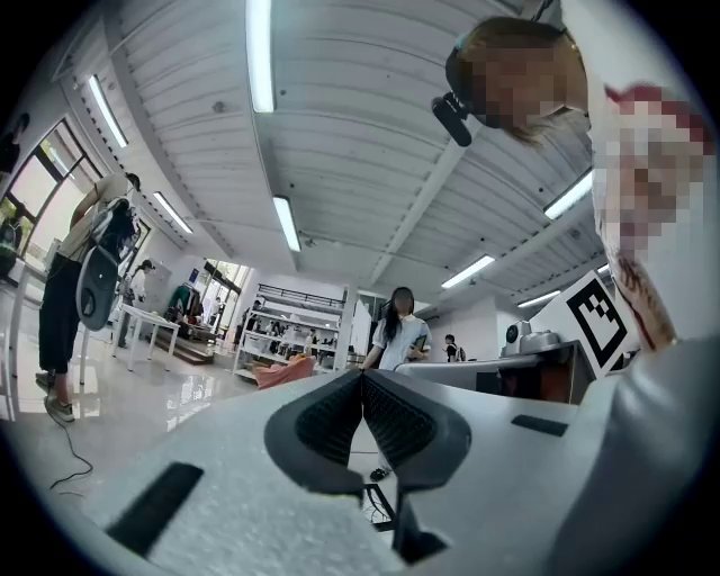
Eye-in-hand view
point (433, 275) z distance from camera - 371.9cm
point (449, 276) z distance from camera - 366.4cm
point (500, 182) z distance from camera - 148.4cm
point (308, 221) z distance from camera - 268.7cm
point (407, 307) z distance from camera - 150.8cm
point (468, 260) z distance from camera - 299.2cm
